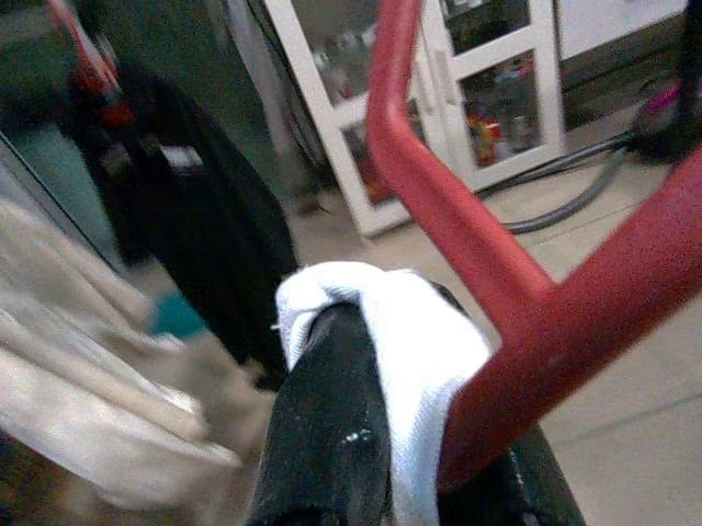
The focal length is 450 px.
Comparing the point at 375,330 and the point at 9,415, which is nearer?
the point at 375,330

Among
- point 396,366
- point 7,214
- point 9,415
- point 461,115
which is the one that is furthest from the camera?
point 461,115

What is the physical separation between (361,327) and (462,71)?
1.363 meters

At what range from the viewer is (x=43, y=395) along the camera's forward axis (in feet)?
1.510

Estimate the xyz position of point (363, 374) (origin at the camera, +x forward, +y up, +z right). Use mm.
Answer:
(63, -17, 2)

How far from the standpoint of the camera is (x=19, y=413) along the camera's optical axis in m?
0.446

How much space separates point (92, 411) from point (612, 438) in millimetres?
836

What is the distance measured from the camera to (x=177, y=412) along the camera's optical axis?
2.009 feet

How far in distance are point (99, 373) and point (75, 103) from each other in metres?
0.477

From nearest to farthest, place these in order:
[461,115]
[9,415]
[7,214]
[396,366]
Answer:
[396,366] → [9,415] → [7,214] → [461,115]

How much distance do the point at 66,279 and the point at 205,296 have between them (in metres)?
0.225

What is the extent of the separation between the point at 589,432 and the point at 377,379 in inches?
36.47

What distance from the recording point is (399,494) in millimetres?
61

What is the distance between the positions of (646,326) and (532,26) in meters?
1.381

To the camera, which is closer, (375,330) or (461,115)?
(375,330)

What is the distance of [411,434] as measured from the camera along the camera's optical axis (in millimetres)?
63

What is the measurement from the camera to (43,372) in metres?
0.474

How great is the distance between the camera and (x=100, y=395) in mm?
529

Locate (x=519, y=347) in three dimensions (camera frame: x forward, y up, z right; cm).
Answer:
(7.7, -1.6, 2.9)

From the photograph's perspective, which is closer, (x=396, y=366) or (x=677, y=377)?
(x=396, y=366)

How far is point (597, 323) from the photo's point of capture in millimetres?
81

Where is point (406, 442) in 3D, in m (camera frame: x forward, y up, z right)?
(0.062, -0.026, 0.008)

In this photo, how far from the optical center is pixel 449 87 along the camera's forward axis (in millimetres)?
1292
